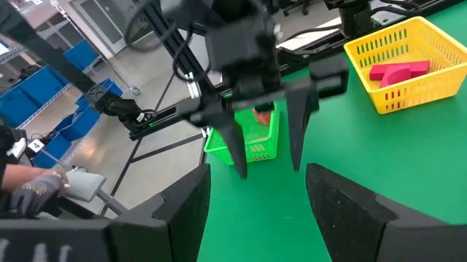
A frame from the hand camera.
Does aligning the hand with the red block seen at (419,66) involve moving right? yes
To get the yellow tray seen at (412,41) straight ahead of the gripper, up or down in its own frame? The gripper should go up.
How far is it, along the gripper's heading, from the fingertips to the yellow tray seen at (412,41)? The yellow tray seen at (412,41): 30.5 centimeters.
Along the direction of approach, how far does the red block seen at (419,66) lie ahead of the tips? About 25.1 centimeters, forward only.
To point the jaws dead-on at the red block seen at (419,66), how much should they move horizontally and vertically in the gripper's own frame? Shift 25.3 centimeters right and 2.7 centimeters up.
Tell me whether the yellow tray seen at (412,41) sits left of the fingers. no
